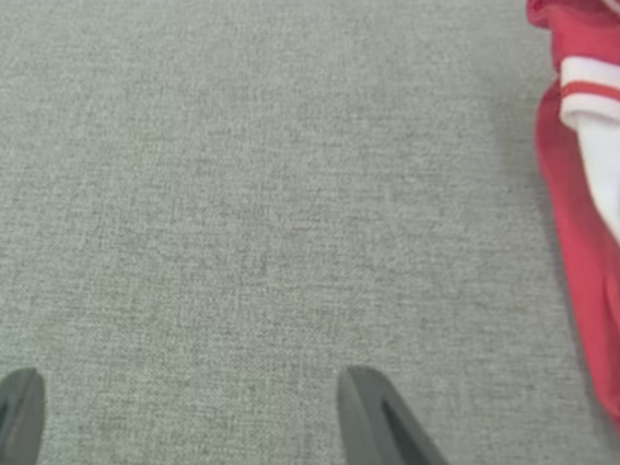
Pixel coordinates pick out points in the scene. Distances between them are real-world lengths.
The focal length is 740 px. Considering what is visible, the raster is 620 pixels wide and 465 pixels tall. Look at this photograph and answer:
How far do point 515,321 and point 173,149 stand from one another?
10.9 cm

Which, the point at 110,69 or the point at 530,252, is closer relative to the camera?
the point at 530,252

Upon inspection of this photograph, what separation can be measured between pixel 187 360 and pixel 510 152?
11.9cm

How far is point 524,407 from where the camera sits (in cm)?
16.7

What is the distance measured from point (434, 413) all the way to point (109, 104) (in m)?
0.148

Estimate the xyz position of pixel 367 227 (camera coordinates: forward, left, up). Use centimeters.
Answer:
(20.5, -1.5, 0.1)

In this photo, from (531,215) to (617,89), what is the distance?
1.42 inches

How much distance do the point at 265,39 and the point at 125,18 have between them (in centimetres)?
5.9

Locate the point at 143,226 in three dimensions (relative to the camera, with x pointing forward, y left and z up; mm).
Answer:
(200, 45, 2)

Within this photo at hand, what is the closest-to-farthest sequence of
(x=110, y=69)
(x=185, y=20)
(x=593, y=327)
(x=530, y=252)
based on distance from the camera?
(x=593, y=327) < (x=530, y=252) < (x=110, y=69) < (x=185, y=20)

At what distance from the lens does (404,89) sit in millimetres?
256

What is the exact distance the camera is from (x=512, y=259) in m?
0.199

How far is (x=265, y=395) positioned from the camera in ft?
0.539

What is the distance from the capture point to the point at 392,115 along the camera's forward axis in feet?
0.803

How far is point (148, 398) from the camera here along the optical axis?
0.528 ft

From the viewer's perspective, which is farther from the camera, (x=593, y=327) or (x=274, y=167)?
(x=274, y=167)

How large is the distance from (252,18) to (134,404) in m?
0.182

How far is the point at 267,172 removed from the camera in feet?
0.721

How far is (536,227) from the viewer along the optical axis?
209 millimetres

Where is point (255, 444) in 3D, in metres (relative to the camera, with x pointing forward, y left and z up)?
(0.155, 0.011, -0.046)

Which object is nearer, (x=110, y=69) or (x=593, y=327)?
(x=593, y=327)

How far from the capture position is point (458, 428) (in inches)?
6.39

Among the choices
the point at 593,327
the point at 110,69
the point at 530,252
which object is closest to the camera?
the point at 593,327
